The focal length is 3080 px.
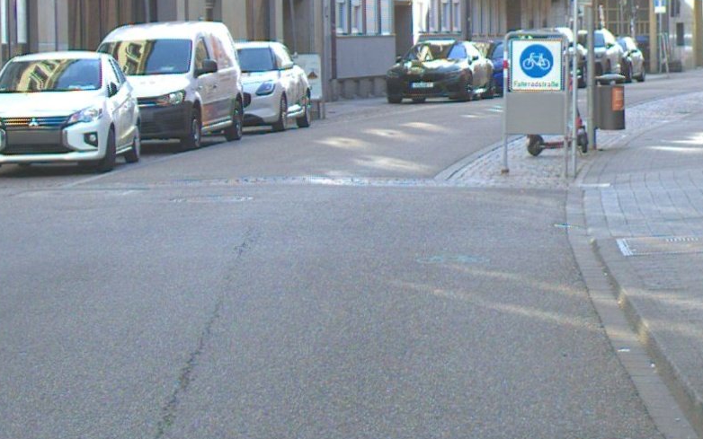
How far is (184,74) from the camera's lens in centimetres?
4335

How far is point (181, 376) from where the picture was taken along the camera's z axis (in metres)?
14.5

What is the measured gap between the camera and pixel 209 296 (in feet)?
61.2

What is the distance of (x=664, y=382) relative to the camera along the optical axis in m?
14.4

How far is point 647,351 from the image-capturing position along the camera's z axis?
1582cm

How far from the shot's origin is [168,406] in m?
13.2

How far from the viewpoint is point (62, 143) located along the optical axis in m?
36.9

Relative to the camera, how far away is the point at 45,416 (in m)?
12.9
